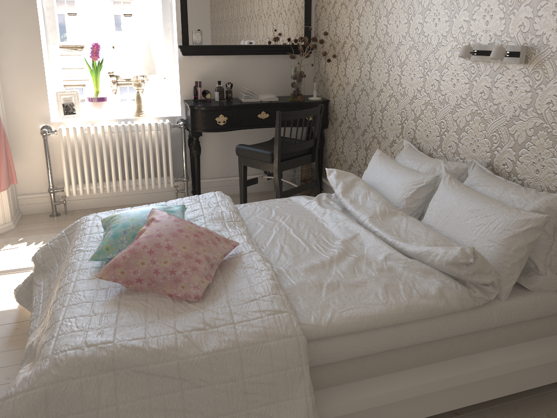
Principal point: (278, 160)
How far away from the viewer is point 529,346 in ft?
5.37

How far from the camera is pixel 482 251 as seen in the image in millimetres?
1709

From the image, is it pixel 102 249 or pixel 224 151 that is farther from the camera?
pixel 224 151

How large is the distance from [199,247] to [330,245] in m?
0.59

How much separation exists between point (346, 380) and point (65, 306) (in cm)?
89

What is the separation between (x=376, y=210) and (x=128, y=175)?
2.20 metres

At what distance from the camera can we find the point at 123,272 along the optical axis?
1.54 metres

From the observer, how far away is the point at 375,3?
118 inches

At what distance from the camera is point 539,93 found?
1865mm

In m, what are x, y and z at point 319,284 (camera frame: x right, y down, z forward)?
(0.14, 0.42, 1.62)

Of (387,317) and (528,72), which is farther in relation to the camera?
(528,72)

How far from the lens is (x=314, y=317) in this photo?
1449mm

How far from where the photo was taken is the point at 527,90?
6.30 ft

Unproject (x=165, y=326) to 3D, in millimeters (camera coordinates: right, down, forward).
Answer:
(-320, 468, 1352)

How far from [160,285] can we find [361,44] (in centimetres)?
226

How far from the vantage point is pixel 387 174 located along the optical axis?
7.86 ft

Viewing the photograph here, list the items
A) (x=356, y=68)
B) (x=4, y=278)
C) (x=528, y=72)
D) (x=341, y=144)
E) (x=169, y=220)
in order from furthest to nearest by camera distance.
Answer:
(x=341, y=144) > (x=356, y=68) > (x=4, y=278) > (x=528, y=72) > (x=169, y=220)

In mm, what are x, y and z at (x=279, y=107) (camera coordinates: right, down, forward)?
(10, -405, 3656)

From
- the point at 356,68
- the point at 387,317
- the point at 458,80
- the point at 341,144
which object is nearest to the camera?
the point at 387,317

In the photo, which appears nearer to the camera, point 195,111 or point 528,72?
point 528,72

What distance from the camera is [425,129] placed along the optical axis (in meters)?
2.60

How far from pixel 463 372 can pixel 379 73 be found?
1.94 m

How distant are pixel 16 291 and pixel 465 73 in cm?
232
